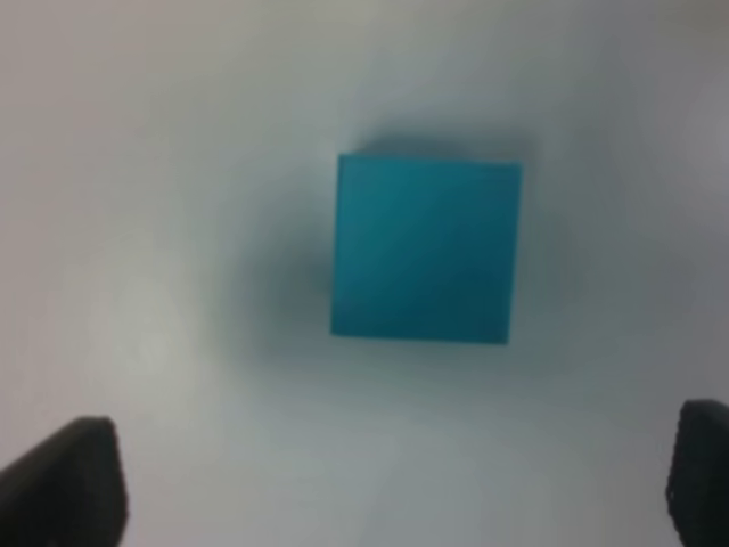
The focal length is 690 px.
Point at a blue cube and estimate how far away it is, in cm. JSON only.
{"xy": [426, 245], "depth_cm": 14.7}
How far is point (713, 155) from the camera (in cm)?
19.1
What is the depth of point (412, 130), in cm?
18.7
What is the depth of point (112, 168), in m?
0.185
